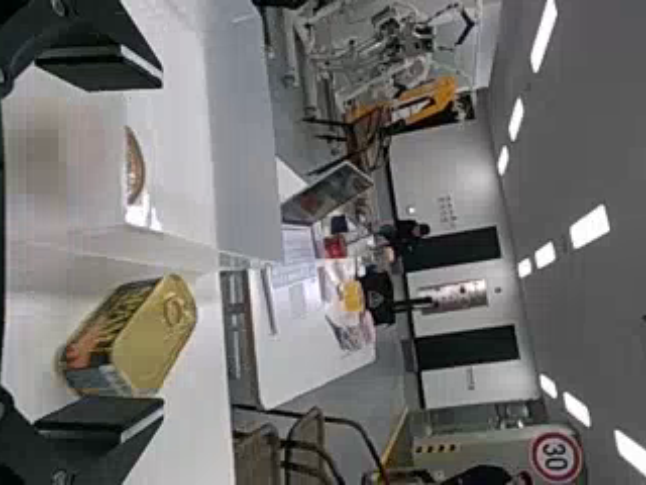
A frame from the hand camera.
Along the viewing direction, how far away is the spot at pixel <99, 93>, in millimetres? Digits only.
291
Where along the depth axis is the spot at pixel <108, 370>, counting from the camera, in millimetres? Digits only.
307
Where along the depth axis is the spot at pixel <612, 249>, counting from the camera, in millimetres? Digits only.
3605
which one is more distant the spot at pixel <112, 231> or the spot at pixel <598, 225>
spot at pixel <598, 225>
